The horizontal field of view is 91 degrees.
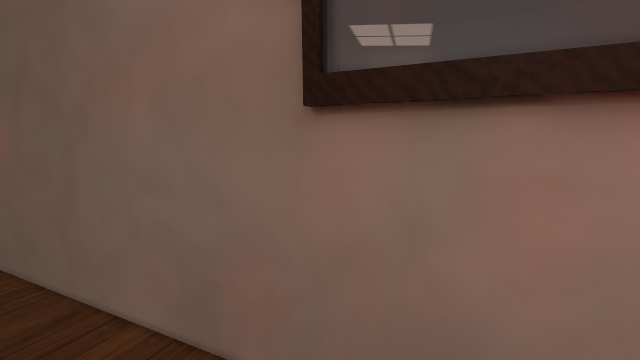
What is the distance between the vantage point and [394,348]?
88.7 cm

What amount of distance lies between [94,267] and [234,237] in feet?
3.02

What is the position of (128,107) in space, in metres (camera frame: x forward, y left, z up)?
(1.242, 0.755, 0.286)

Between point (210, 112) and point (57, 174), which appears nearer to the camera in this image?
point (210, 112)

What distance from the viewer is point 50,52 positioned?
1.43 m

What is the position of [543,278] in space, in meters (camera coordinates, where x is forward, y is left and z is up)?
(0.704, -0.500, -0.220)

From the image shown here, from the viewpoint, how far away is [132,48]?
1185 millimetres

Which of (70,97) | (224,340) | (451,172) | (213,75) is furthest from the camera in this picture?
(70,97)

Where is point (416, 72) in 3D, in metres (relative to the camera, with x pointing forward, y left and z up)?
(0.713, -0.218, 0.243)

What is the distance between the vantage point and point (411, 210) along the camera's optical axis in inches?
31.95

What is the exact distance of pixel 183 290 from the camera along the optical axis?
1.25m

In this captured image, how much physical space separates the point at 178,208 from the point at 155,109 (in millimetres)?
380

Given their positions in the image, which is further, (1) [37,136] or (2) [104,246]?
(1) [37,136]

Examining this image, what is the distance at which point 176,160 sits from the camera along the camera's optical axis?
1.17m

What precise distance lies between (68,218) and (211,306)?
954 millimetres

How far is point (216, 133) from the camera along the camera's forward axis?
106.3 cm

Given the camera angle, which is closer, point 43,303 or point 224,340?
point 224,340

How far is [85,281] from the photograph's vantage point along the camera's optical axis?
1.57m

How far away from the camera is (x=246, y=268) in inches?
42.86

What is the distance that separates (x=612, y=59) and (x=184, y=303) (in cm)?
145.8

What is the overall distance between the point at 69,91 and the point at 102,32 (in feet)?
1.16

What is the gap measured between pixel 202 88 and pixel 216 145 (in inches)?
7.74

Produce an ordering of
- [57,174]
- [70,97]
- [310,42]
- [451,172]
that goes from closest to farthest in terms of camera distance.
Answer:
[451,172]
[310,42]
[70,97]
[57,174]
